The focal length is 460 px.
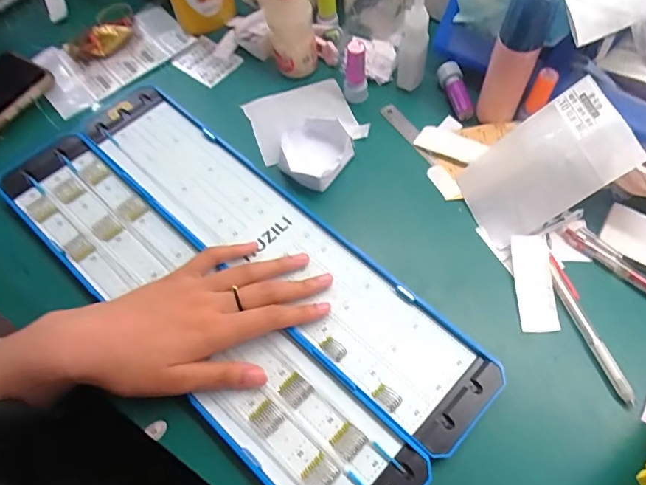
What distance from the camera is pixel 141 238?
0.419 meters

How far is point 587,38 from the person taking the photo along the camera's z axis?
357mm

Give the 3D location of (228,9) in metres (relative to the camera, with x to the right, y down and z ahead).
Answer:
(-0.106, -0.264, 0.554)

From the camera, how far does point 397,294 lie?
1.235 feet

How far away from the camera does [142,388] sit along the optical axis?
0.323 metres

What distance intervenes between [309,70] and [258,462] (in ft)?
1.276

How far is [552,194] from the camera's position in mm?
366

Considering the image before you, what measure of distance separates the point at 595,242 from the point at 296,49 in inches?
13.44

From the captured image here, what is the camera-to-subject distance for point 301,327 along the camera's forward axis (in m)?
0.365

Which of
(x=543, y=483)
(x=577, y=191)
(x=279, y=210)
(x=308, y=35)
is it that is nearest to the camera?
(x=543, y=483)

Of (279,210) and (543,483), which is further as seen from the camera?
(279,210)

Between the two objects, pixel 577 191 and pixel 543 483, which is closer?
pixel 543 483

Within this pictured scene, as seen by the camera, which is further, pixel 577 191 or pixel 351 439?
pixel 577 191

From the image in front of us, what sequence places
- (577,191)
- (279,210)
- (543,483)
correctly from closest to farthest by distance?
(543,483) → (577,191) → (279,210)

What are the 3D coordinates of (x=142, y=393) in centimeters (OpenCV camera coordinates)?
(-12.4, 10.5, 32.4)

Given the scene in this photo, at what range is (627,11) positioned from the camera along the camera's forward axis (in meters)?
0.359

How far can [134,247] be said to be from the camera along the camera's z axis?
16.33 inches

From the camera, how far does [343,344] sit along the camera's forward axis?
35.9 cm

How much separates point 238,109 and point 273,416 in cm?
31.4

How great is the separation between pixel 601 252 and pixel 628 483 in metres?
0.179

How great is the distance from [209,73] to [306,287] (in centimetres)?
28.2

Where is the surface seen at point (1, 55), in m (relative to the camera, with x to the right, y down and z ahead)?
(-0.336, -0.194, 0.523)

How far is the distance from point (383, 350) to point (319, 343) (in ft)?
0.166
